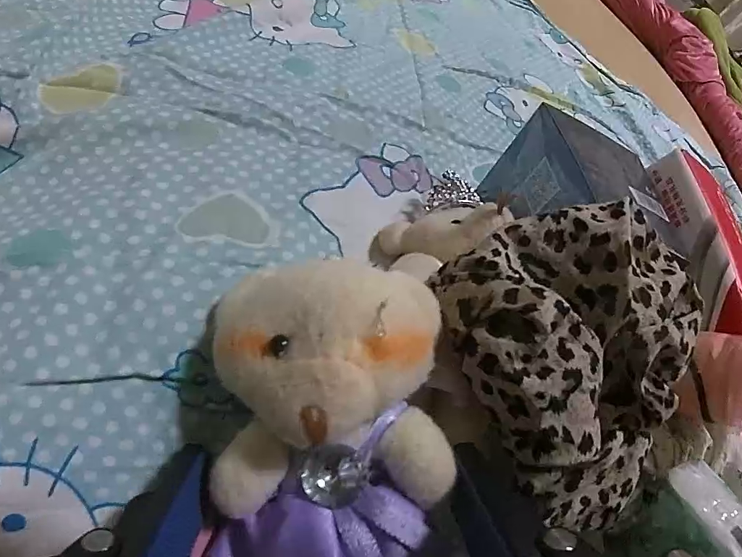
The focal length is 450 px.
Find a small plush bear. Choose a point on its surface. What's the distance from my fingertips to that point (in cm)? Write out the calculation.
Where the fingertips would meet: at (331, 452), depth ≈ 13.1 cm
Small plush bear: at (326, 488), depth ≈ 9.8 cm
Ahead = object depth - fingertip depth = 9.8 - 13.1 = -3.3 cm
Right of the fingertips ≈ -0.1 cm
Down from the fingertips ≈ 0.0 cm
Total distance = √(ahead² + right² + down²) = √((-3.3)² + (-0.1)² + 0.0²) = 3.3 cm
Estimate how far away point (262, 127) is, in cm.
16.6
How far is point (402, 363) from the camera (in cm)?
10.0
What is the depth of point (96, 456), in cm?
10.2
